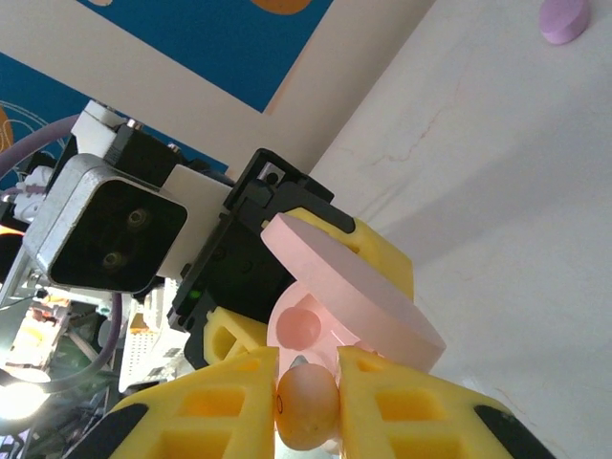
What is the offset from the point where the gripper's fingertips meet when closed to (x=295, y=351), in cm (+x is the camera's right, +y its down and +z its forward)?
(-0.4, 0.7, 3.1)

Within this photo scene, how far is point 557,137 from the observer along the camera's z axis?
367 mm

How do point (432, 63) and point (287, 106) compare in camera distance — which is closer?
point (432, 63)

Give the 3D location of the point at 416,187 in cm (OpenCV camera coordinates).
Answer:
(14.8, -5.5, 49.5)

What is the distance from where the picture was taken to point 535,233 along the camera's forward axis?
350 mm

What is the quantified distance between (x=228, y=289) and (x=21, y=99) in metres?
0.632

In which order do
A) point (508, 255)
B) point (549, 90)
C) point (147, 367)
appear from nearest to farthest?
1. point (508, 255)
2. point (549, 90)
3. point (147, 367)

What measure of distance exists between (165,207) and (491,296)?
330 mm

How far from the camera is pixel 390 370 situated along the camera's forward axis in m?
0.076

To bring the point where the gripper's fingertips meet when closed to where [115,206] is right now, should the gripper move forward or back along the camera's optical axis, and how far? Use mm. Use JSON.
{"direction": "forward", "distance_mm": 30}

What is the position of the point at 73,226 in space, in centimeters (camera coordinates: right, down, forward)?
(-7.2, -0.1, 11.7)

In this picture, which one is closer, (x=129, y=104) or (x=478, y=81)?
(x=478, y=81)

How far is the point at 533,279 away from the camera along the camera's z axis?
1.105 ft

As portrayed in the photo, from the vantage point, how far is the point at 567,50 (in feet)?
1.288

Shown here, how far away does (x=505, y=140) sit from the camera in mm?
413

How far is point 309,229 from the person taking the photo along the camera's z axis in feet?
0.346

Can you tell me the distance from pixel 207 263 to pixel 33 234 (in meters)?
0.064

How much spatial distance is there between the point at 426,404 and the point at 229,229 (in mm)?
117

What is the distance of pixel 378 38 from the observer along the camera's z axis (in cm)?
67.9

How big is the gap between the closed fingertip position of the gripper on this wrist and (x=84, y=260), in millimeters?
84

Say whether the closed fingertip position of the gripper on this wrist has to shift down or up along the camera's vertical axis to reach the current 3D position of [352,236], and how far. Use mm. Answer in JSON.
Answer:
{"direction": "up", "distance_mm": 31}

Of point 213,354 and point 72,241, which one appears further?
point 213,354

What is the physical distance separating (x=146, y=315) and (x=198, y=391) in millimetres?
946

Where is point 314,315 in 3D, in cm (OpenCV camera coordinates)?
(0.3, 2.9, 12.9)

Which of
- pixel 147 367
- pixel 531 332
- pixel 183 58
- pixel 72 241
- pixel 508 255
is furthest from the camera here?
pixel 147 367

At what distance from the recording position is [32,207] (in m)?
0.376

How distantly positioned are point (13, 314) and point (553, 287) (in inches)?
38.97
